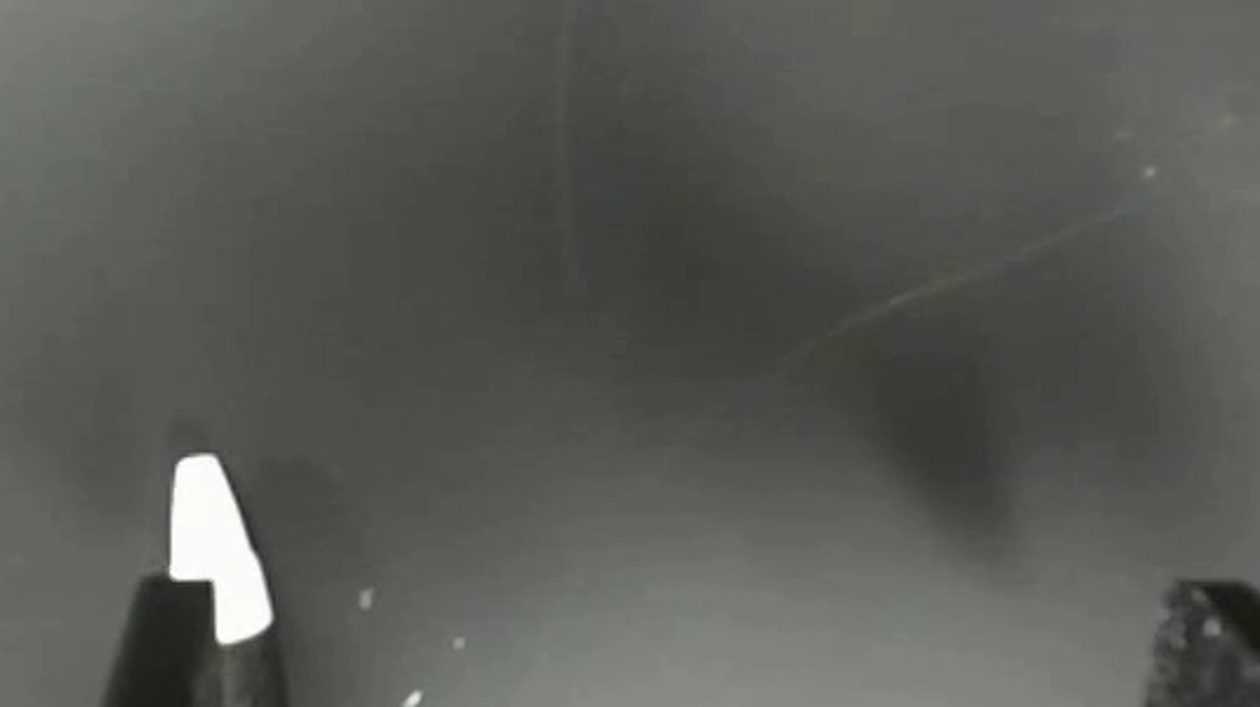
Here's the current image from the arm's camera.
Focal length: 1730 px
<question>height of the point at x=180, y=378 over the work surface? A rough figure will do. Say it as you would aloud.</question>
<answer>Zero millimetres.</answer>
